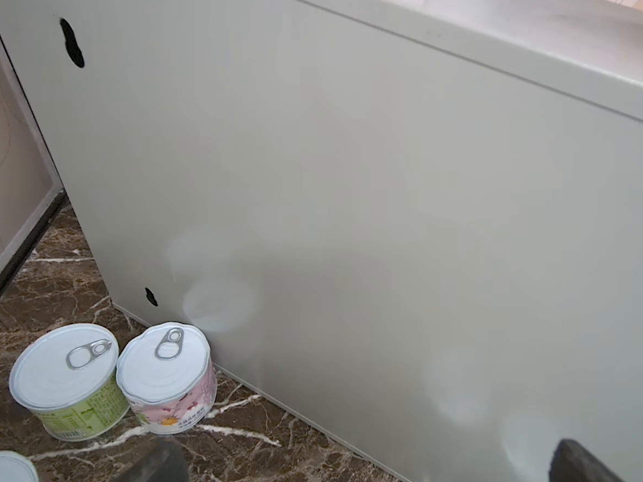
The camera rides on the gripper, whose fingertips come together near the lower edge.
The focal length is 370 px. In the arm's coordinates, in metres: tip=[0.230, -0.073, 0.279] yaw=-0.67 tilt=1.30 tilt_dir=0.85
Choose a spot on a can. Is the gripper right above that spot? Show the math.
Can: at (61, 378)
Spot straight below the gripper: below the image
Gap right in the image ≈ -0.210 m
Gap up in the image ≈ 0.126 m
Image right, in the arm's axes = (cos(yaw), sin(yaw)) = (cos(-0.67), sin(-0.67)) = (0.784, -0.621)
Image up, in the arm's axes = (-sin(yaw), cos(yaw)) = (0.621, 0.784)
Move = gap right × image right + gap up × image up = -0.210 × (0.784, -0.621) + 0.126 × (0.621, 0.784) = (-0.086, 0.229) m
New position = tip + move = (0.230, -0.073) + (-0.086, 0.229) = (0.144, 0.156) m
Distance to move = √((-0.086)² + 0.229²) = 0.245 m
Lined up (within 0.02 m)? 0.245 ≥ 0.02, so no
